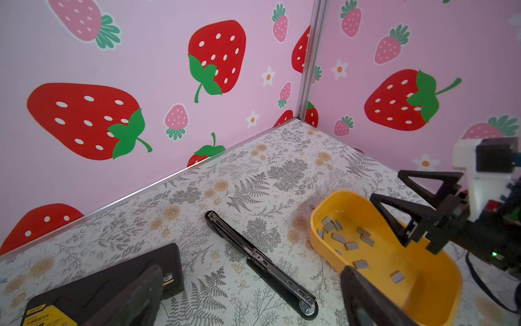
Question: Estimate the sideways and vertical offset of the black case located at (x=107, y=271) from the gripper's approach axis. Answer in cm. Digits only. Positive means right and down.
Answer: -27.6, 22.9

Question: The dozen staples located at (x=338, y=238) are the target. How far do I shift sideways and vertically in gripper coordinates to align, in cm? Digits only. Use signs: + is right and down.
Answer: 19.9, 22.8

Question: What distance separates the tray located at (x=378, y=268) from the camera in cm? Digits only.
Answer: 37.7

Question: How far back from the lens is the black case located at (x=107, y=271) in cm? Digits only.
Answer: 34.9

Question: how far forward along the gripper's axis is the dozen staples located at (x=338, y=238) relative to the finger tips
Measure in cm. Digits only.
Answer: 24.4

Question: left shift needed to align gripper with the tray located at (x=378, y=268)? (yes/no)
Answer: no

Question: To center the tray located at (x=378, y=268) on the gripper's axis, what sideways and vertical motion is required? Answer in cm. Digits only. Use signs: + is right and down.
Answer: 26.4, 25.1

